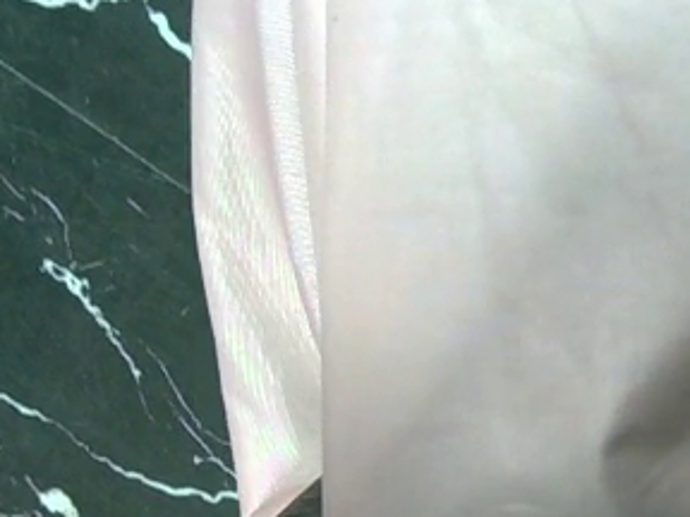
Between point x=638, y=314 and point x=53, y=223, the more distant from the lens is point x=53, y=223.
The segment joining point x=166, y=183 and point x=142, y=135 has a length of 1 cm.
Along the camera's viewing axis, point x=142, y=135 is 19 cm out.
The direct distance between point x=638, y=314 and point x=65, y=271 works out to 15 cm.
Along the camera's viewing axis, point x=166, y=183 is 19 cm out.
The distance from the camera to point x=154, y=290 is 20 cm.
